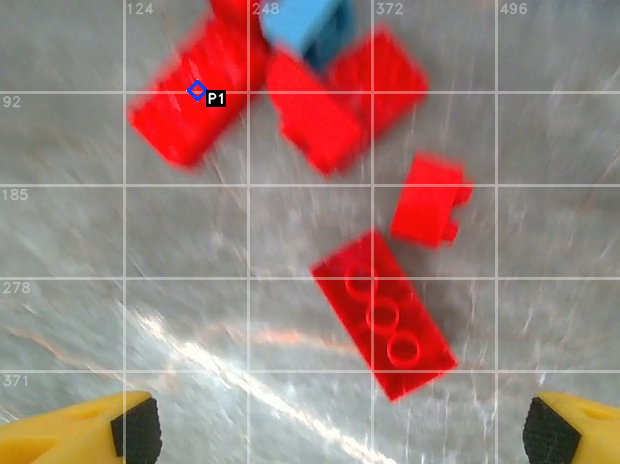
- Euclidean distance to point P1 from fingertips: 14.7cm
